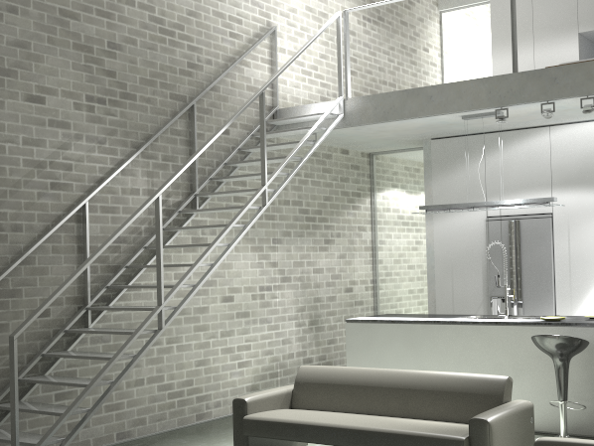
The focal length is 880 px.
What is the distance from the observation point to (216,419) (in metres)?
8.83

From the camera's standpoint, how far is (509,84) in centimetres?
842

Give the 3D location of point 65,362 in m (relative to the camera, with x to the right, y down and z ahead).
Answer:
(-1.94, 1.16, 7.30)

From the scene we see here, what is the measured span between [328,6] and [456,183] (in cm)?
277

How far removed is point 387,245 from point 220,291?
324cm

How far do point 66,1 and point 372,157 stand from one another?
5227mm

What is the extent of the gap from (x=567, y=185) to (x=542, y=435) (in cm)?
307

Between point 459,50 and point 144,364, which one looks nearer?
point 144,364

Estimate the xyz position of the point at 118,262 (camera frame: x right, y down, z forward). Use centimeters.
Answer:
(-160, 36, 786)

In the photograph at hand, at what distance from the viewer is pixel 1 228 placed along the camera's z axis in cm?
685

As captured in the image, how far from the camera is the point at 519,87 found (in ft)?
27.5

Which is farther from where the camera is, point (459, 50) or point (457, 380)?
point (459, 50)

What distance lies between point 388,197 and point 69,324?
5.41 meters

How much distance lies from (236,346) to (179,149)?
7.08 feet

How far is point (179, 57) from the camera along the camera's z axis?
342 inches

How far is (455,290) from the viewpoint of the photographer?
405 inches

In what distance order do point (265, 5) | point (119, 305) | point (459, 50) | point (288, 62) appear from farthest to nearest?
1. point (459, 50)
2. point (265, 5)
3. point (288, 62)
4. point (119, 305)

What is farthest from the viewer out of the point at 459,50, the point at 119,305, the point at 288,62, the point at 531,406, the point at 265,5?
the point at 459,50

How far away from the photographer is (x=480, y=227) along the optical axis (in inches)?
399

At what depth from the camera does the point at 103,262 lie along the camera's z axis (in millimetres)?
7717

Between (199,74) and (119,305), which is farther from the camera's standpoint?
(199,74)

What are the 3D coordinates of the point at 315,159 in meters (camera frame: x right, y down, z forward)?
(0.22, -0.76, 10.63)

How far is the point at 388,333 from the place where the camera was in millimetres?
8628
